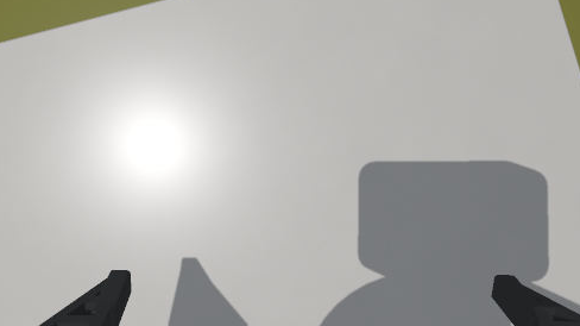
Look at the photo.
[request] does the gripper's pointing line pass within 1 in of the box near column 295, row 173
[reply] yes
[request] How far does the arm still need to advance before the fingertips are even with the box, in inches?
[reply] 2.0
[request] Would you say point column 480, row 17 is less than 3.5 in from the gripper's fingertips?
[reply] no
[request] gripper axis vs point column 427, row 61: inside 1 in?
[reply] no
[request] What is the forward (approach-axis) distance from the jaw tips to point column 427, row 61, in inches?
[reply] 2.4
